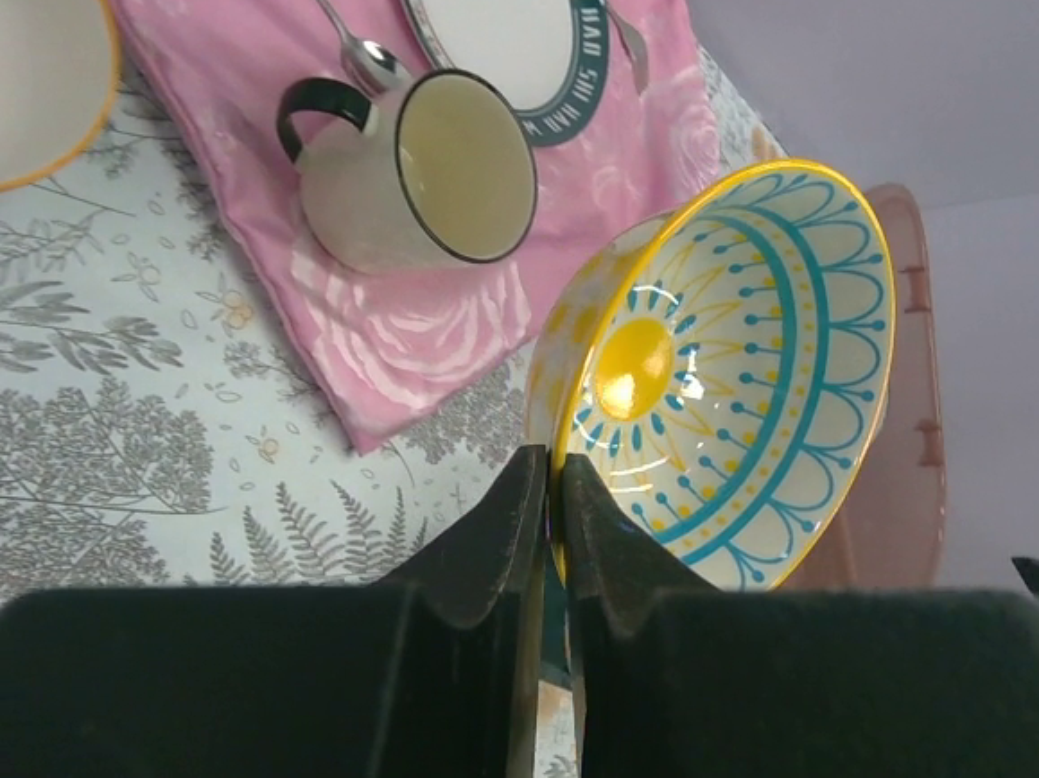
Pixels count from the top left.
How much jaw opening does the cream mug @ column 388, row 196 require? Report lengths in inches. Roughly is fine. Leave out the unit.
4
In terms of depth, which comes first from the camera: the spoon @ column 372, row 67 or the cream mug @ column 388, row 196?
cream mug
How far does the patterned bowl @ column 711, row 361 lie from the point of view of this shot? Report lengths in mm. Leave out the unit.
216
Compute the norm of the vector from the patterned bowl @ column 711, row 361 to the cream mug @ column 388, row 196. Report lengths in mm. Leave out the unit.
164
